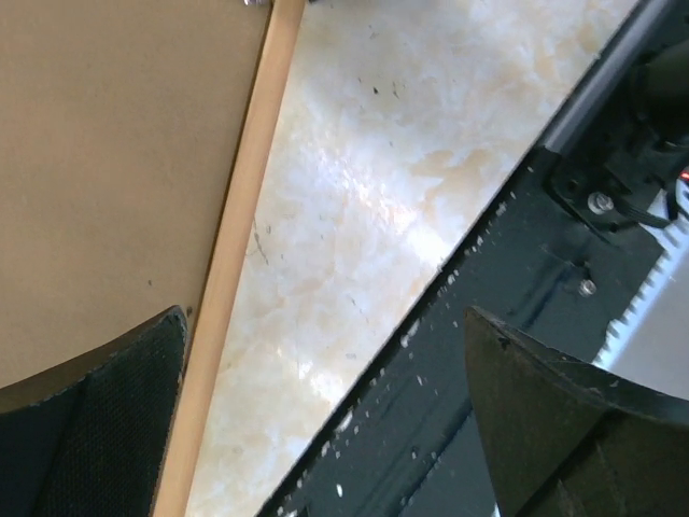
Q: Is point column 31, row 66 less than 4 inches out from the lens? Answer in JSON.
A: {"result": false}
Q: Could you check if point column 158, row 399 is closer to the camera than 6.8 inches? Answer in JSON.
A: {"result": true}
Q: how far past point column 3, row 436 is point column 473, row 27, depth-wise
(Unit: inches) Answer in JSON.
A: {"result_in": 8.6}
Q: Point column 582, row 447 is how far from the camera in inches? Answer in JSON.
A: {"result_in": 3.2}
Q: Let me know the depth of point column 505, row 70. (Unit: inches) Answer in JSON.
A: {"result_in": 11.3}
